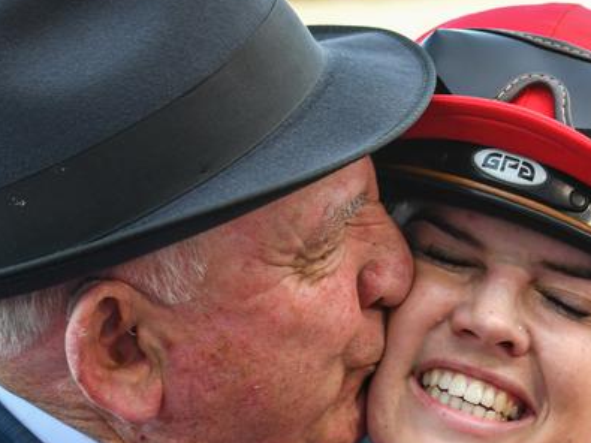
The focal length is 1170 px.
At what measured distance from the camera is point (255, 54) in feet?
6.92

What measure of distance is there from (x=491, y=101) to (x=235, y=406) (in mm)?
788

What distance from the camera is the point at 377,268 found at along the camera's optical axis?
2421mm

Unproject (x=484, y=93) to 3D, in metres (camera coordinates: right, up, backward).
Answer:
(0.39, 0.26, -2.40)

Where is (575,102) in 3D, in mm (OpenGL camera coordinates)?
(562, 239, -2351)

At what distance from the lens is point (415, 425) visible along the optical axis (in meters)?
2.45

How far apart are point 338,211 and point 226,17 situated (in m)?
0.46

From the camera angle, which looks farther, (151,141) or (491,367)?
(491,367)

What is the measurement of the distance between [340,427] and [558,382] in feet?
1.52

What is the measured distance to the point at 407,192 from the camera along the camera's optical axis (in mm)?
2525

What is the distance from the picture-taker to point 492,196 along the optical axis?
2.33 meters

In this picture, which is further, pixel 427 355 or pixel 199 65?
pixel 427 355

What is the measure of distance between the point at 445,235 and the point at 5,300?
93 centimetres

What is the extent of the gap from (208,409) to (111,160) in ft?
1.85

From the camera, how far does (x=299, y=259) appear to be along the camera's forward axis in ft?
7.41

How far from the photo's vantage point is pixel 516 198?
2.32 metres

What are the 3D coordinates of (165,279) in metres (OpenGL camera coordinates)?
(-0.24, -0.10, -2.14)

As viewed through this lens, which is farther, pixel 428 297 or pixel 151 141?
pixel 428 297

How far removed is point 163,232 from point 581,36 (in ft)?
3.59

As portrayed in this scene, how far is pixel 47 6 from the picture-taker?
1973 mm

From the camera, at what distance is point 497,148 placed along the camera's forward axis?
2.36m
